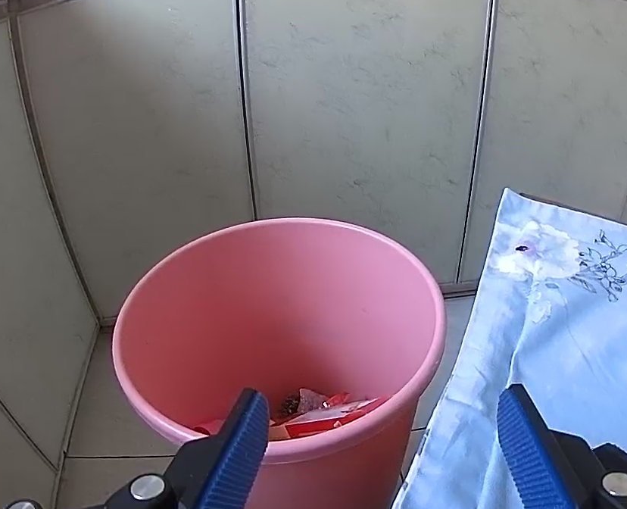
I want to know how far the spot at pixel (x=422, y=312) is from the pink bucket at (x=276, y=325). Reply in plain English. Answer: Taking depth into account, the spot at pixel (x=422, y=312) and the pink bucket at (x=276, y=325) are 16.1 centimetres apart.
depth from camera for the spot at pixel (x=614, y=263)
Reply in plain English. Answer: The scene depth at the spot at pixel (x=614, y=263) is 33.0 centimetres.
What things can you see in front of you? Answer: I can see a pink bucket with some red and white trash in it, a light blue cloth with a floral design, and a tiled wall and floor.
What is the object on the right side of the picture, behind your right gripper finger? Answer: It is a light blue cloth decorated with a white flower and dark floral stitching or print.
how far between the spot at pixel (x=366, y=18) and the spot at pixel (x=614, y=263)
Reply in plain English. Answer: Straight-line distance, the spot at pixel (x=366, y=18) to the spot at pixel (x=614, y=263): 50.9 centimetres.
the pink bucket at (x=276, y=325) or the spot at pixel (x=509, y=7) nearer to camera
Reply in plain English. Answer: Of the pink bucket at (x=276, y=325) and the spot at pixel (x=509, y=7), the one in front from the camera's view is the pink bucket at (x=276, y=325).
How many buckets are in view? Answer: There is one bucket in view.
